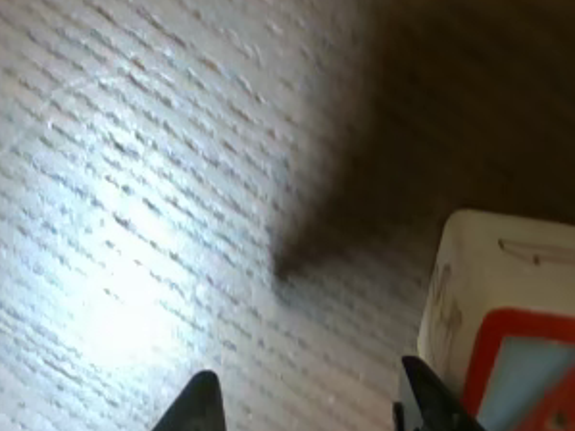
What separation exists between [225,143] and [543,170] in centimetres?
5.2

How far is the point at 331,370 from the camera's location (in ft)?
0.396

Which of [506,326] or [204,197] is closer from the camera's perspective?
[506,326]

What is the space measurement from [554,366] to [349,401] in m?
0.051

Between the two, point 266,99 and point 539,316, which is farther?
point 266,99

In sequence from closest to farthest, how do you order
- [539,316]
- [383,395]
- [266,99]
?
1. [539,316]
2. [266,99]
3. [383,395]

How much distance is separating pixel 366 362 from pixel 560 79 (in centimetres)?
6.1

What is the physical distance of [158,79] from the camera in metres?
0.101

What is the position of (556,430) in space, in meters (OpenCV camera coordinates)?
(0.036, 0.029, 0.084)

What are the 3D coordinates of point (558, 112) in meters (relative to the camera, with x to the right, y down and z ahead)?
(0.043, -0.016, 0.097)

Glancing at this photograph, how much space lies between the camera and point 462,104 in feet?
0.322

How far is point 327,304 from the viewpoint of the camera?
0.115m

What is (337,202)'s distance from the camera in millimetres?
107

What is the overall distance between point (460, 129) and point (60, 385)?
3.65 inches

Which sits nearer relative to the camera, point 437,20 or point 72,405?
point 437,20

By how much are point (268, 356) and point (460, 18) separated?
2.75 inches

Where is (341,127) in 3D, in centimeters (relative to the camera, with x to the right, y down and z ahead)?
(0.9, -1.4, 10.1)

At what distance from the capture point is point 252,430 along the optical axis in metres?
0.128

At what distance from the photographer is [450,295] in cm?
9.3

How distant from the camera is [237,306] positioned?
117 millimetres

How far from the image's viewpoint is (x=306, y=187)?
10.6 cm

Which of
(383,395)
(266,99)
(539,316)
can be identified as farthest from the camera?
(383,395)

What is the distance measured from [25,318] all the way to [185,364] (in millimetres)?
32
